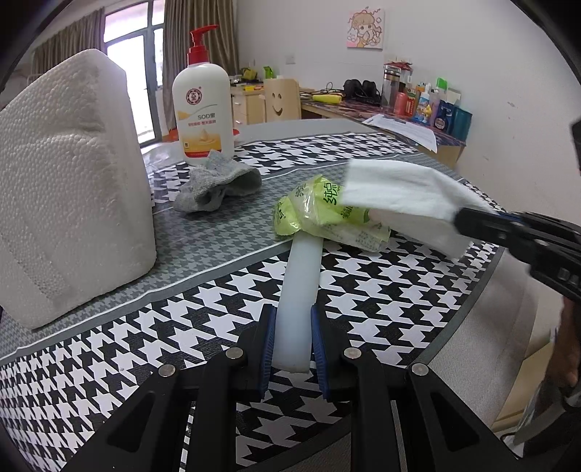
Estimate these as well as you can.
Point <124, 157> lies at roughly 11.1 centimetres from the camera.
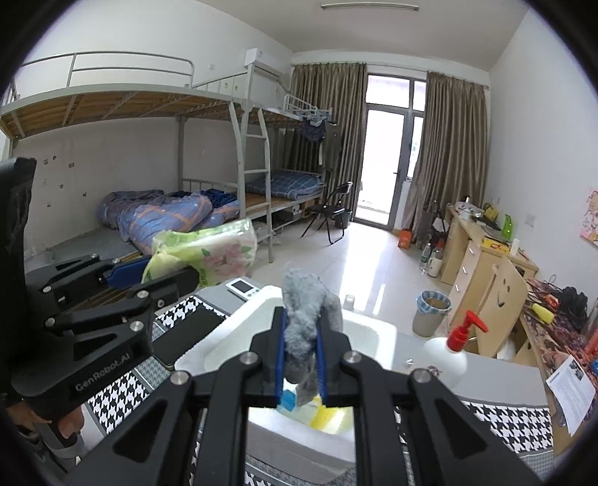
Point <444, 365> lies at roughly 22.5 centimetres from the camera.
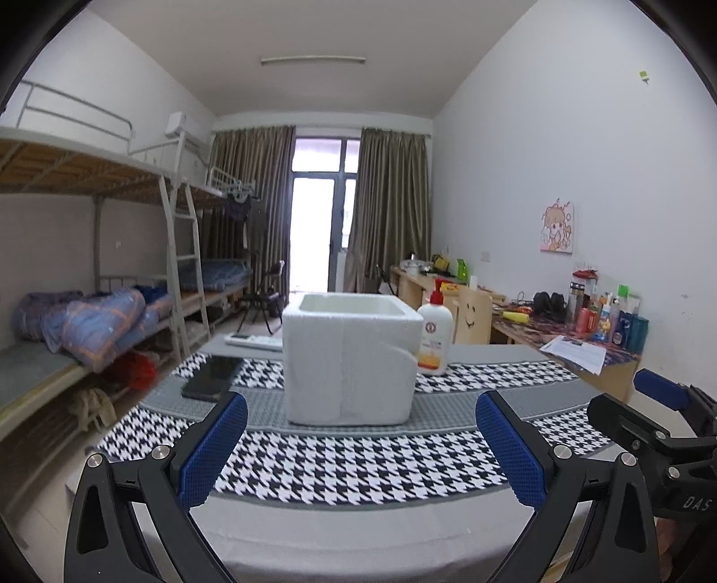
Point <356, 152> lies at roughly 356.9 centimetres from the camera.
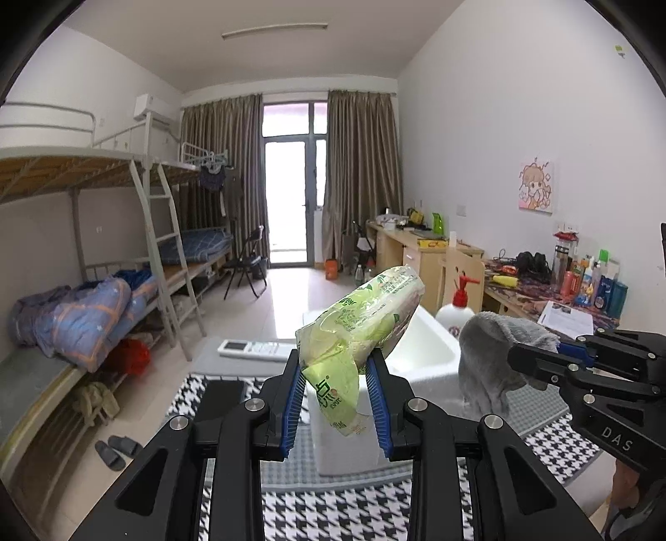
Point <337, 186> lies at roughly 335.6 centimetres from the camera.
